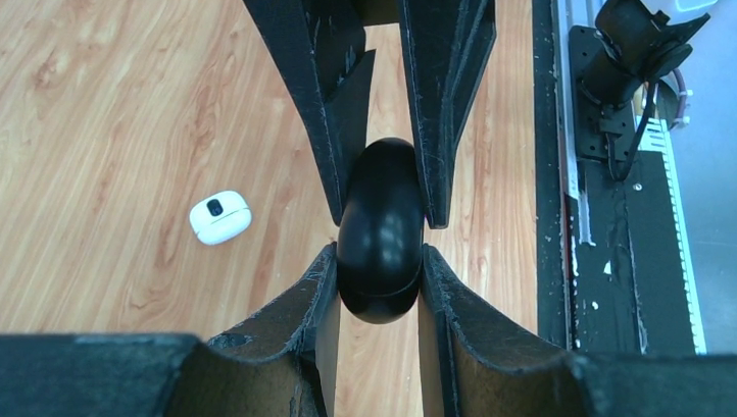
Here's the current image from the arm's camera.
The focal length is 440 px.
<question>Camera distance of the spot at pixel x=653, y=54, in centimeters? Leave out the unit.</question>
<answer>41.9</answer>
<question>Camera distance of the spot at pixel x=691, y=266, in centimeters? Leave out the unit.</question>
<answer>44.6</answer>
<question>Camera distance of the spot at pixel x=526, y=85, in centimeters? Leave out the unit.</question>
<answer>53.1</answer>
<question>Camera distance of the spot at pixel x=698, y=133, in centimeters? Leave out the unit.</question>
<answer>51.5</answer>
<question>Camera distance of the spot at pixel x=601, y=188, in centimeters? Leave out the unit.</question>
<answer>47.8</answer>
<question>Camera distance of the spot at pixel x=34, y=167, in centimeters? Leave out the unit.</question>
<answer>45.2</answer>
